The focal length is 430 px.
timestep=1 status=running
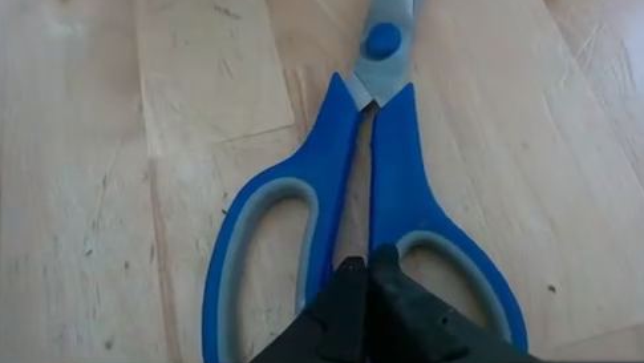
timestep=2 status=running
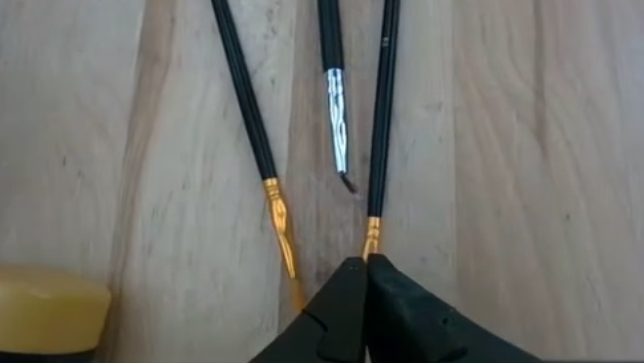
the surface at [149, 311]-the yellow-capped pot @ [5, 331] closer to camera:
The yellow-capped pot @ [5, 331]
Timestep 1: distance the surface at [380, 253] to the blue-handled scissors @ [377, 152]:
0.030m
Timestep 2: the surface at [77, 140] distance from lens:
0.125m
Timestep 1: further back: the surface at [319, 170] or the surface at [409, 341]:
The surface at [319, 170]
